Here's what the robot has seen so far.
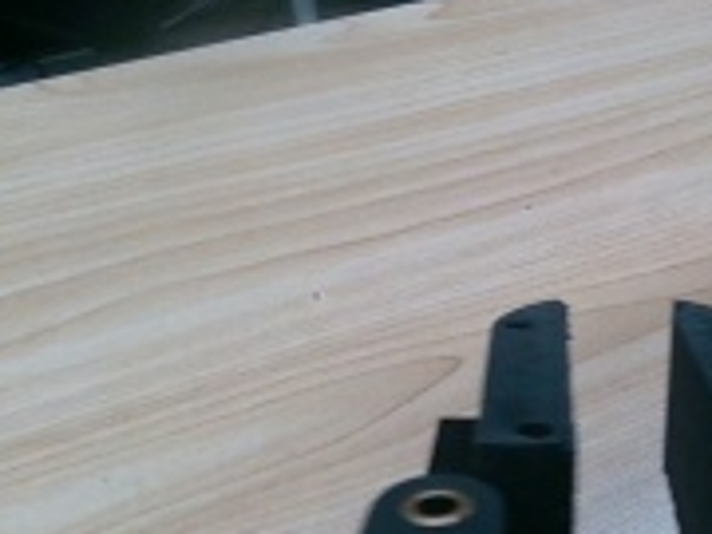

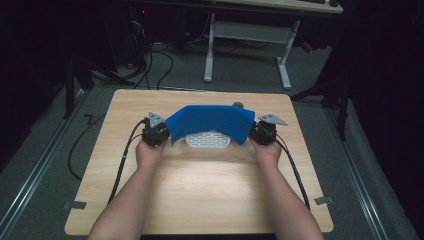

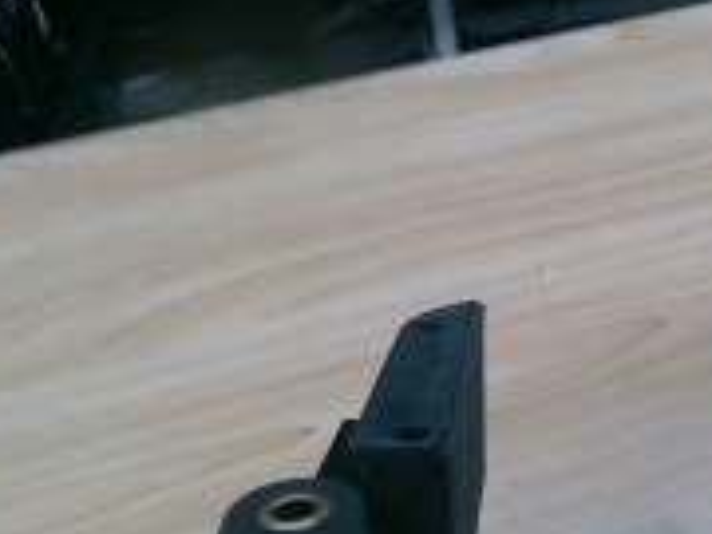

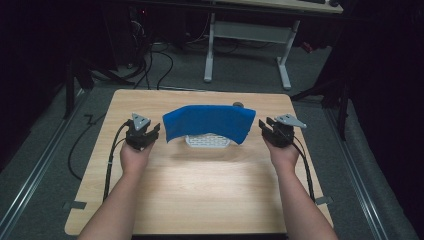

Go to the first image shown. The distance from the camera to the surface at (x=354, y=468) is 0.172 metres.
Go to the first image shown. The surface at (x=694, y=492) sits 0.087 metres from the camera.
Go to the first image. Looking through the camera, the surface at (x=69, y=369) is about 0.206 metres away.
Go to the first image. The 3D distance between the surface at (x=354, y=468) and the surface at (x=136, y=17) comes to 1.327 metres.
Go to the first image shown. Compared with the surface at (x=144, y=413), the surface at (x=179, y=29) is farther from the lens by 1.592 metres.
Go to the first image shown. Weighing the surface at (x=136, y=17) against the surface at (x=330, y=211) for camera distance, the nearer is the surface at (x=330, y=211).
